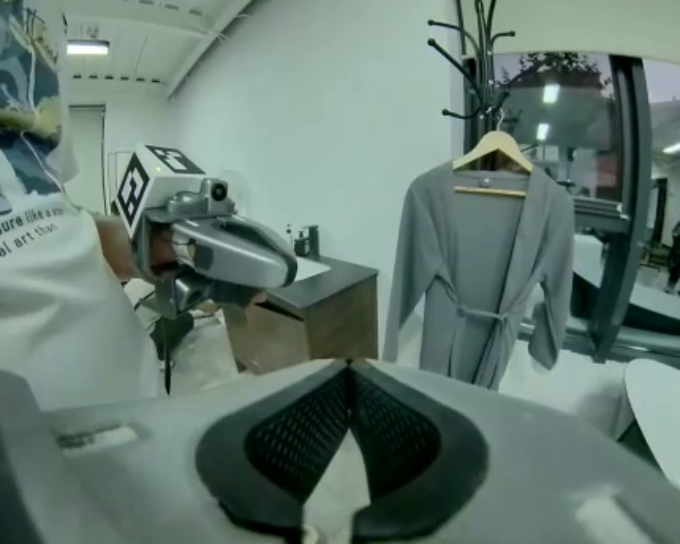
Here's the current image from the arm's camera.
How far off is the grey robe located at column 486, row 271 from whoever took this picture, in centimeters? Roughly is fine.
56 cm
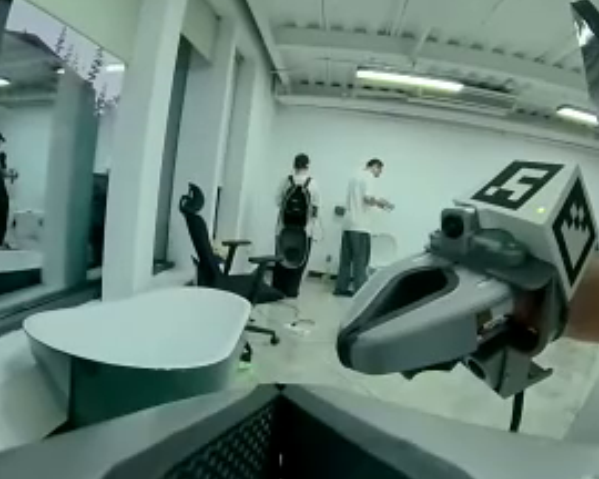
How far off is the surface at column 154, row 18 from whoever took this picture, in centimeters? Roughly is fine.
147 cm
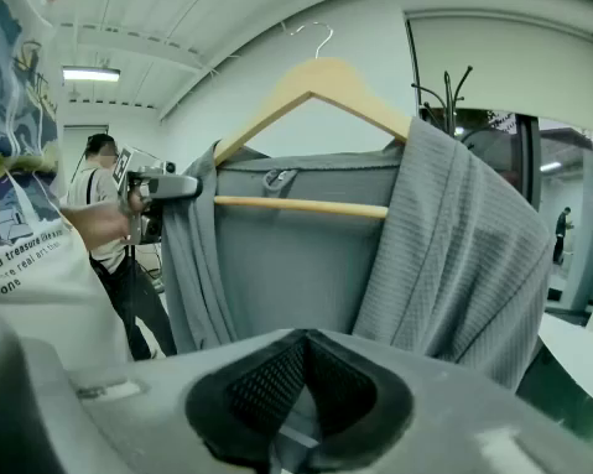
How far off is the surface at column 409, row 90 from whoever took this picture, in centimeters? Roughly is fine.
76 cm
